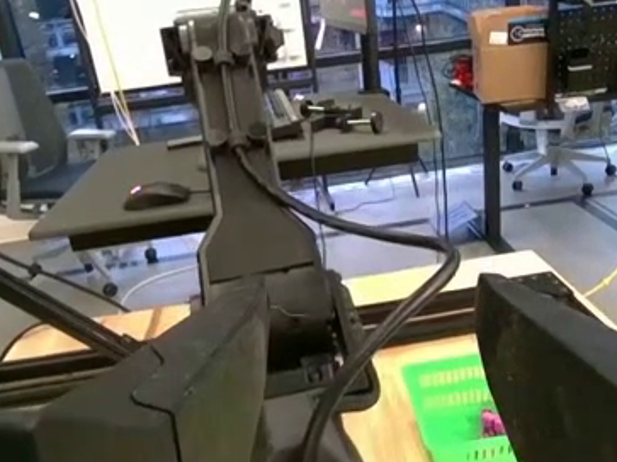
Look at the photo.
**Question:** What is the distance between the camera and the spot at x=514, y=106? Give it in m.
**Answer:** 2.213 m or so.

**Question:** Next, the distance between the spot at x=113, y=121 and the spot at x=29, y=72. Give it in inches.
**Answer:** Close to 21.1 in.

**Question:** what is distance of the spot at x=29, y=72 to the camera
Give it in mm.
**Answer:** It's roughly 2781 mm from the lens.

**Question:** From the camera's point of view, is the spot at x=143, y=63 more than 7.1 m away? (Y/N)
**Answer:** N

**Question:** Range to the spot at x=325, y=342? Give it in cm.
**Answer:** It's 27.5 cm away.

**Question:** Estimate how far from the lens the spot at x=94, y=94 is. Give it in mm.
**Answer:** Approximately 3186 mm.

